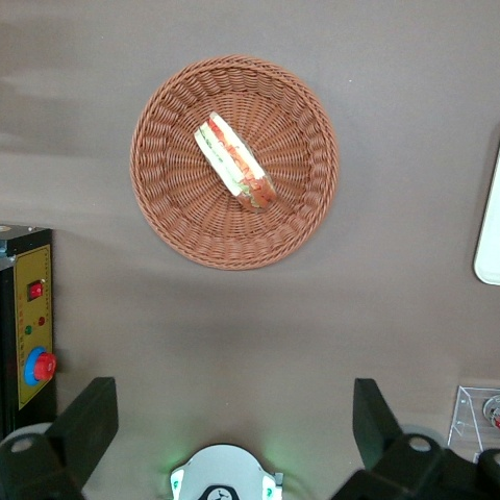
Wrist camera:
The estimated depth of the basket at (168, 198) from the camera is 613mm.
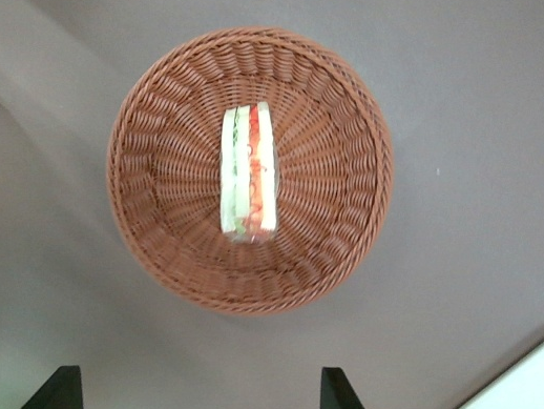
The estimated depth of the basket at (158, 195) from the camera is 473mm.
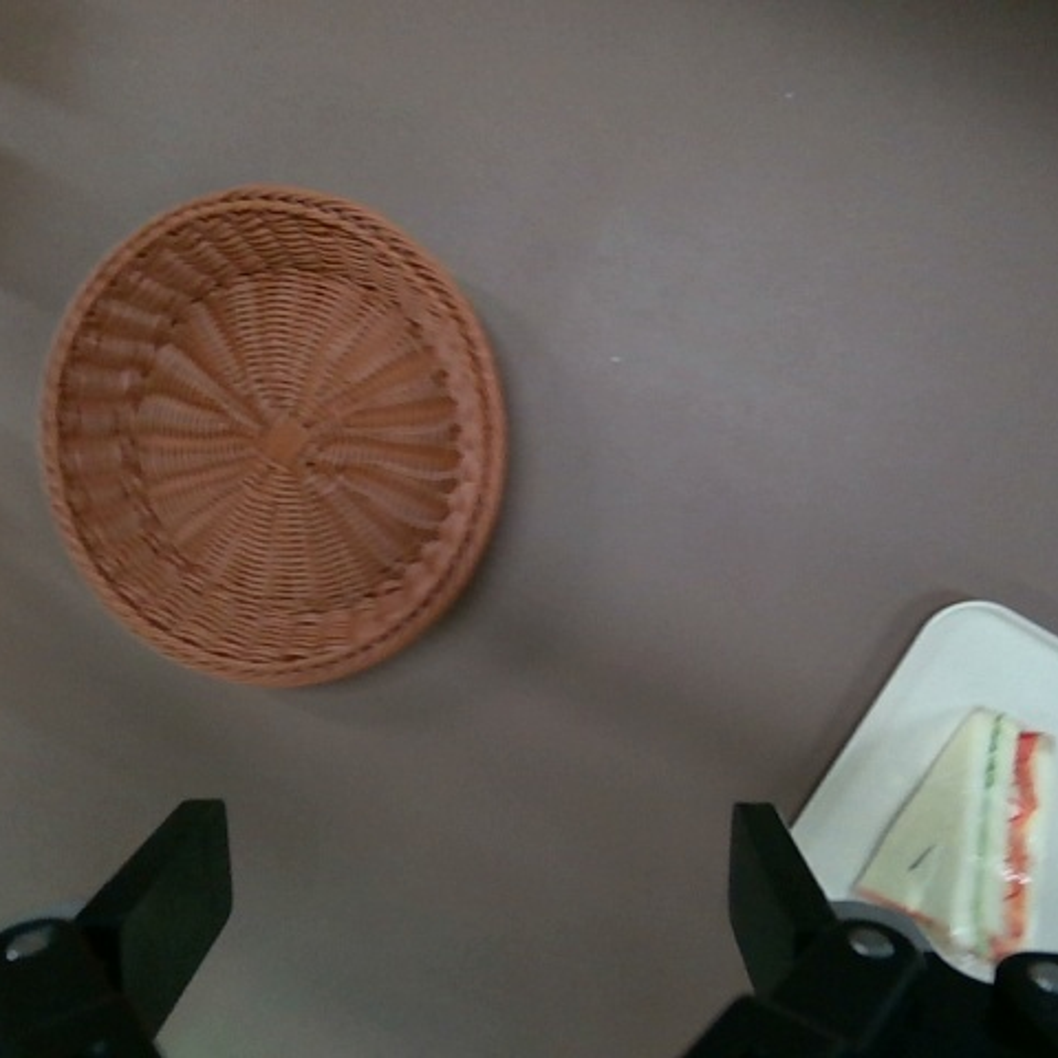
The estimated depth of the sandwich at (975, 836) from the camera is 452mm.
